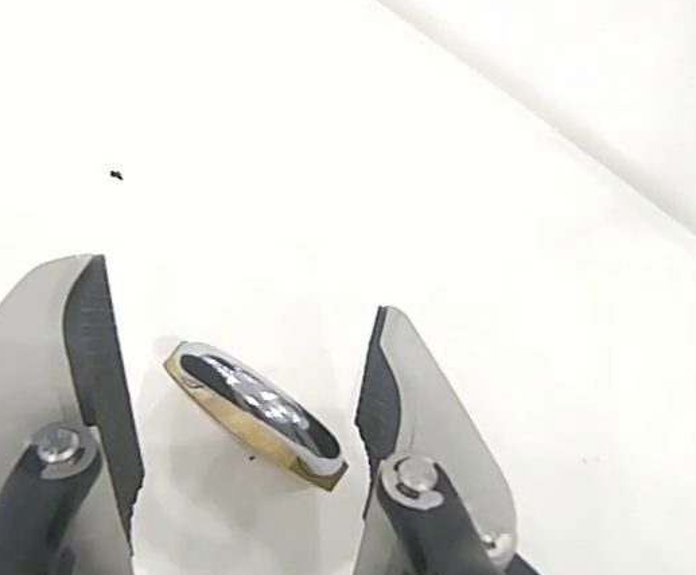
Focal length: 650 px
The photo places the shiny silver shackle at column 263, row 403 at a depth of 13.5 centimetres.
Between the spot at pixel column 163, row 423 and the shiny silver shackle at column 263, row 403, the distance is 4.0 centimetres.
When the spot at pixel column 536, row 54 and the spot at pixel column 146, row 303 are compared by camera distance, the farther is the spot at pixel column 536, row 54.
When the spot at pixel column 529, row 478 and the spot at pixel column 636, row 49 are compared by distance to the camera, the closer is the spot at pixel column 529, row 478.
Relative to the spot at pixel column 163, row 423, the spot at pixel column 446, row 12 is further back by 4.4 centimetres.
